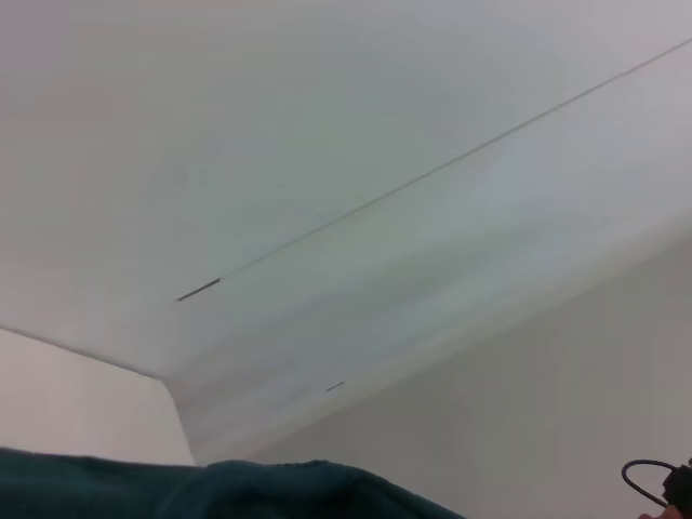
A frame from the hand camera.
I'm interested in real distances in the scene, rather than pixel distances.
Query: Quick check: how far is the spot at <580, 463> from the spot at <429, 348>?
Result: 44.4 cm.
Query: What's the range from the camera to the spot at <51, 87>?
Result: 32.9 cm.
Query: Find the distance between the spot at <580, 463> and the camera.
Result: 145.7 cm.
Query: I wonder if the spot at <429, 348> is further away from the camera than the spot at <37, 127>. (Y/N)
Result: Y.
